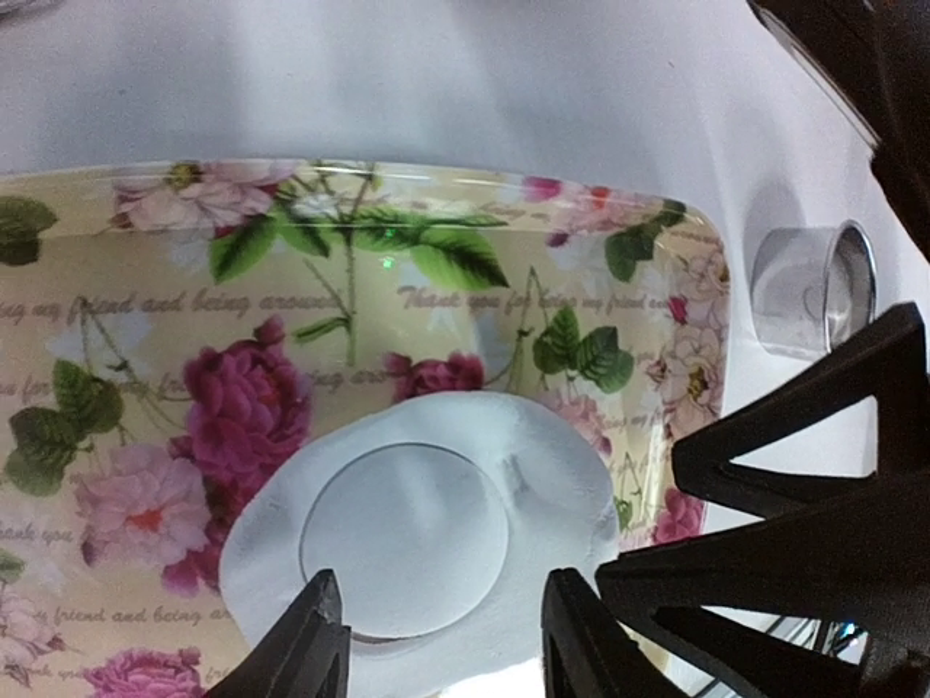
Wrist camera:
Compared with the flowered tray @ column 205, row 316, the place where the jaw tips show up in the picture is lower.
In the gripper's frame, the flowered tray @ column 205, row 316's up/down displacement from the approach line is 5 cm up.
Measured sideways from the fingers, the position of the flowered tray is 5 cm left.
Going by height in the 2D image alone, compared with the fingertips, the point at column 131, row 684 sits lower.
